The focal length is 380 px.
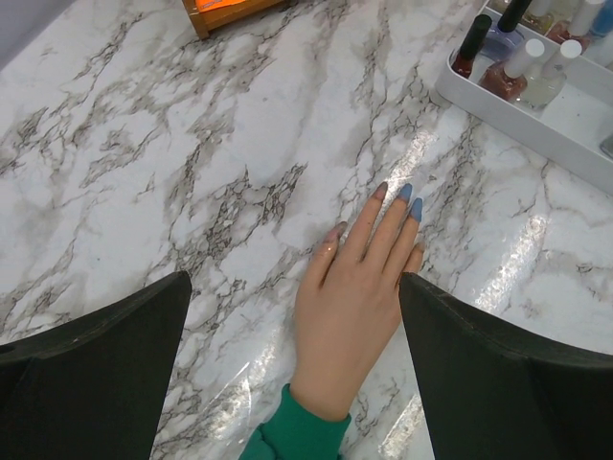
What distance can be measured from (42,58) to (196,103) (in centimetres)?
18.3

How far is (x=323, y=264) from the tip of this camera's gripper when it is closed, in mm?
165

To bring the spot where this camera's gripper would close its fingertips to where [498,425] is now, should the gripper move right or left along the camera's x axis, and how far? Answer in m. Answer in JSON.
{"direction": "right", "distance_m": 0.044}

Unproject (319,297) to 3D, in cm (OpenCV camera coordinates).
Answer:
(0.8, 5.0, 29.8)

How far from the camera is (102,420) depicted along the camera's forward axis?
88 millimetres

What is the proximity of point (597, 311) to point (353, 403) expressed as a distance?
0.723 ft

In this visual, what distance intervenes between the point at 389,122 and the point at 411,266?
14.2 cm

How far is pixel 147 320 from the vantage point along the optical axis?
0.111 meters

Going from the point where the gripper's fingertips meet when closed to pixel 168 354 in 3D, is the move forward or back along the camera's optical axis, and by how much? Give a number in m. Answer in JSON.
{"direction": "back", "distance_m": 0.021}

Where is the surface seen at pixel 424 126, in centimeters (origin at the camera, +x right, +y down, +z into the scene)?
(11.1, -10.4, 35.8)

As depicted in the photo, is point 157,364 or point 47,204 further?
point 47,204

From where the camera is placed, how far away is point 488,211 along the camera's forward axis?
337 millimetres

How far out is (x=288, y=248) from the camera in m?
0.340

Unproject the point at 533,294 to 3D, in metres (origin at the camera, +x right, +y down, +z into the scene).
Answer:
(0.194, 0.052, 0.320)

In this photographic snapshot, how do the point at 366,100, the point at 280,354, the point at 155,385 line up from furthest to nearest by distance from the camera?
the point at 366,100 → the point at 280,354 → the point at 155,385

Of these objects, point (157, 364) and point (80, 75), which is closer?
point (157, 364)

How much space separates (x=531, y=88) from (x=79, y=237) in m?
0.437

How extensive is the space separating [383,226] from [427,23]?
0.227 meters

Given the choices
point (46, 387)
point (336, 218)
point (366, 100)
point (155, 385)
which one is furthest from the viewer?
point (366, 100)

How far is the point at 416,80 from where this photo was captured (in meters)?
0.369

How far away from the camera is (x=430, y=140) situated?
35.4cm

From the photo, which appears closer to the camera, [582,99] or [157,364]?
[157,364]

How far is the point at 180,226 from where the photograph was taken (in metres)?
0.349

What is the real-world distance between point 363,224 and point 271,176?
0.330 ft

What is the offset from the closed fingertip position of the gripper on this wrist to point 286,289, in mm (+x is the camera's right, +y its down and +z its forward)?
(-13, 30, 183)

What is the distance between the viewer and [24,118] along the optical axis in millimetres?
383

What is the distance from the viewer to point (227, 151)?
0.363 m
